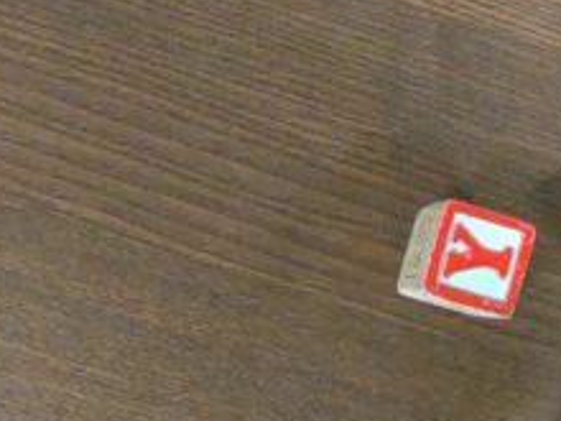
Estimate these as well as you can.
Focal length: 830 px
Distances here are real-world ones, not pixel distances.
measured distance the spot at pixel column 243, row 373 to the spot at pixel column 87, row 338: 5.3 centimeters
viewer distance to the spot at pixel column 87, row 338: 26.8 centimeters
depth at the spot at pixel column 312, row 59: 28.6 centimeters
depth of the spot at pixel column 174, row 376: 27.0 centimeters
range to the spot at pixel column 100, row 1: 28.0 centimeters
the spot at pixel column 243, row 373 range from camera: 27.3 centimeters
